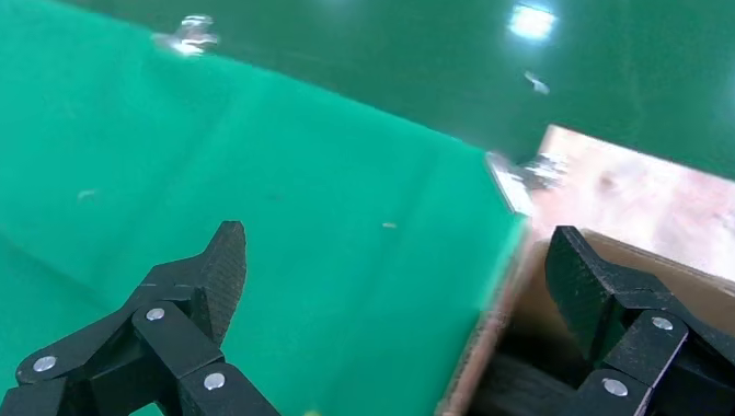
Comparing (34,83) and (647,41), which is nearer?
(647,41)

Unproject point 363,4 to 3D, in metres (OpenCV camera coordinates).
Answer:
(-0.006, -0.262, 0.616)

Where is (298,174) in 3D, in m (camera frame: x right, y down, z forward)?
(-0.077, -0.037, 0.532)

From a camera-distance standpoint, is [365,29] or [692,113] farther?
[365,29]

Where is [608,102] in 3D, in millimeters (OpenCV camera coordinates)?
(252, -111, 497)

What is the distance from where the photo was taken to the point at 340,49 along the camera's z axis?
0.597 meters

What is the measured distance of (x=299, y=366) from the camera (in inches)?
17.96

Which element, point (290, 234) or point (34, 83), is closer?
point (290, 234)

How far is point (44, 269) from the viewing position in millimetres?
560

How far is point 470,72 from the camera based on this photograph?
0.545 m

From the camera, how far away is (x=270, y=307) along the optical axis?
48.1 cm

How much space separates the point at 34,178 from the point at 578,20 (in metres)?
0.697

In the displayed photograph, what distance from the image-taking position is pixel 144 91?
62.7 centimetres

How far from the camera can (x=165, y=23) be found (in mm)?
687

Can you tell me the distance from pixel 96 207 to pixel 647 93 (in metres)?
0.634

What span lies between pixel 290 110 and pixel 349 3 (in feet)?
0.555

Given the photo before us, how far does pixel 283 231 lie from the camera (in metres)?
0.509

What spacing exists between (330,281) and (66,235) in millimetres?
339

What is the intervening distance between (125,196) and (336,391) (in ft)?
1.126

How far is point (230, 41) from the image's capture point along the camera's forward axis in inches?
25.42

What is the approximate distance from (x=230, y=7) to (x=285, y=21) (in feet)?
0.313
